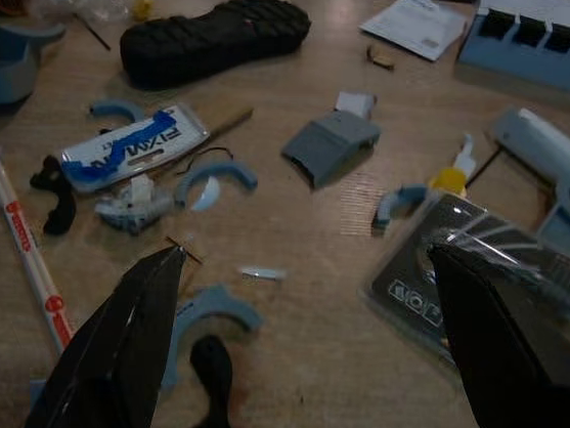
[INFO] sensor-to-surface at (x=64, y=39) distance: 41.5cm.
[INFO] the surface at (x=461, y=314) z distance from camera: 9.2cm.
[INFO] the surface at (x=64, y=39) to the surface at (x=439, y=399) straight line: 45.7cm.
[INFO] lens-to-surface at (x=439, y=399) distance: 23.8cm.
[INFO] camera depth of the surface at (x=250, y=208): 30.7cm.
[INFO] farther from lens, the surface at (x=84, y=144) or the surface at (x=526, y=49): The surface at (x=526, y=49).
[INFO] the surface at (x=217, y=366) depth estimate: 23.1cm.
